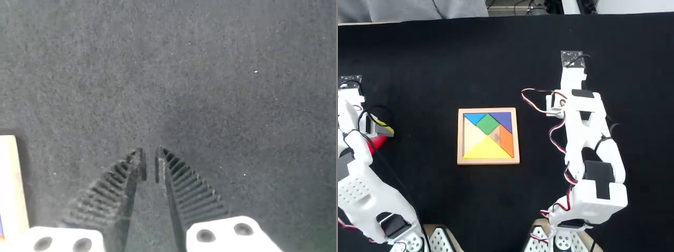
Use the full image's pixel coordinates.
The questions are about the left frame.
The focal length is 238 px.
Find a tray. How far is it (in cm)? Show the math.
Location: (8, 184)
Edges: (14, 136), (14, 236)
Size in the image = 236 − 136 = 100 px
Physical size ≈ 5.9 cm
Distance = focal length × physical size ÷ size in the image = 238 × 5.9 ÷ 100 = 14.0 cm
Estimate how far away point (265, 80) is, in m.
0.14
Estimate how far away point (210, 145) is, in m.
0.14
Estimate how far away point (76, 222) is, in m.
0.08
